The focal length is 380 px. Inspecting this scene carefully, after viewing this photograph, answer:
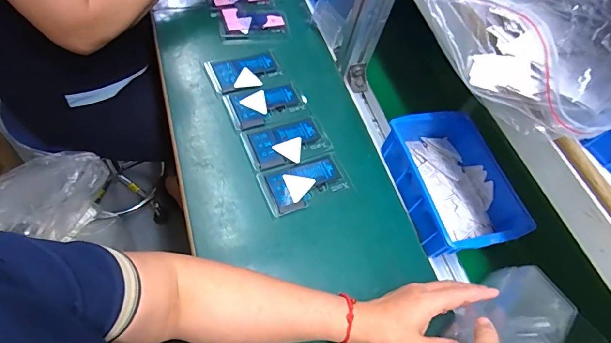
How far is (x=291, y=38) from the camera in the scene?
689 millimetres

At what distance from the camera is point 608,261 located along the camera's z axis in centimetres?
34.4

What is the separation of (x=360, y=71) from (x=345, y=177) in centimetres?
20.1

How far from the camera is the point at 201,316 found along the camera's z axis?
0.375 metres

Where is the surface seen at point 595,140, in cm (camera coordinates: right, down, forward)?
(24.7, -2.7, 34.1)

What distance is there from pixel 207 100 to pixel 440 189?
37.2cm

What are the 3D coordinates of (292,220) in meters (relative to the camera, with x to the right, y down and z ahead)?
(-0.018, 0.065, 0.511)

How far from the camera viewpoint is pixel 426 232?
0.514 meters

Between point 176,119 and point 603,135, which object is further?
point 176,119

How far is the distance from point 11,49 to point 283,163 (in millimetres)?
531

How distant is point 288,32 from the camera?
69.1 cm

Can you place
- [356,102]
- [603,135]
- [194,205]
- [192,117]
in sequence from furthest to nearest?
1. [356,102]
2. [192,117]
3. [194,205]
4. [603,135]

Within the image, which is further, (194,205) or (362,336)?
(194,205)

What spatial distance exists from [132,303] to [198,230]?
0.166m

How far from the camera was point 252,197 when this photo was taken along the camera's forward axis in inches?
20.51

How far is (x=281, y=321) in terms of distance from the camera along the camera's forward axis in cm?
39.9

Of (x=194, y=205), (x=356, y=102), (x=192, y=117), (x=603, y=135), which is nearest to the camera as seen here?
(x=603, y=135)

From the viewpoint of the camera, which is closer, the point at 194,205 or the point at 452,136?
the point at 194,205

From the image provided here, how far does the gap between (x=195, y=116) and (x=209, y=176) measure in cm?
10.8

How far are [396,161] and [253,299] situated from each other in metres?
0.290

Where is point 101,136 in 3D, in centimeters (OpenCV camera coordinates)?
(-41.5, -7.2, 75.7)

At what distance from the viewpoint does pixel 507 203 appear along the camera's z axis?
21.07 inches

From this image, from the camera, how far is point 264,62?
63.9 centimetres
